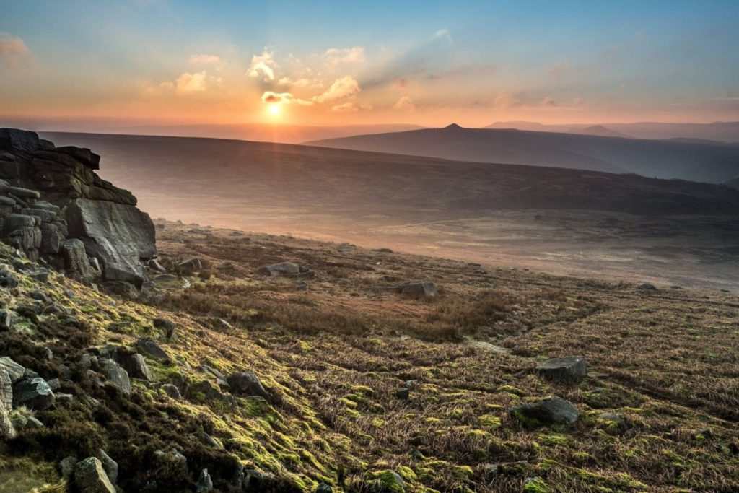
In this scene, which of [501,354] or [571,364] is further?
[501,354]

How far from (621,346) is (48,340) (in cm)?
2304

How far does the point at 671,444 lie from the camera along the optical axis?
40.2ft

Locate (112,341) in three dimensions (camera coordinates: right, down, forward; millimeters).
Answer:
(-6301, 2333, 11117)

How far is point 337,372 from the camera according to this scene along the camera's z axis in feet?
54.4

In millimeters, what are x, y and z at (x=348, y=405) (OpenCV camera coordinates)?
(-639, 4765, 13625)

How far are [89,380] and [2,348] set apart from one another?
1.53 metres

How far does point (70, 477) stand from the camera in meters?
5.86

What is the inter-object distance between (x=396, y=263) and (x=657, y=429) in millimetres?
37166

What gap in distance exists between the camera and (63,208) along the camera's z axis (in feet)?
70.5

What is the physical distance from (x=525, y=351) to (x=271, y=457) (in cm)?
1564

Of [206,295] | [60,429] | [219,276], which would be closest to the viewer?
[60,429]

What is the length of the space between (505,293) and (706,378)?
1866 centimetres

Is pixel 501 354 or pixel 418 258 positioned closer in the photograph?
pixel 501 354

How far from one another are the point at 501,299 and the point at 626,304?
1047 centimetres

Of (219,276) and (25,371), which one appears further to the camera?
(219,276)

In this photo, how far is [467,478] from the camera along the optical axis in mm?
10000

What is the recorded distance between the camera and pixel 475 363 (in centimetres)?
1888

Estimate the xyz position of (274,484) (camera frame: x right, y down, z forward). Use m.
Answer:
(-1.63, 4.09, 7.80)

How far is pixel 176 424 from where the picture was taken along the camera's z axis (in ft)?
27.3

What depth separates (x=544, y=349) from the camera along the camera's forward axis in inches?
845

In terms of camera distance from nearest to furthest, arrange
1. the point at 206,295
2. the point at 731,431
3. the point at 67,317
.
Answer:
the point at 67,317
the point at 731,431
the point at 206,295

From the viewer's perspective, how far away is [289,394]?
13273mm
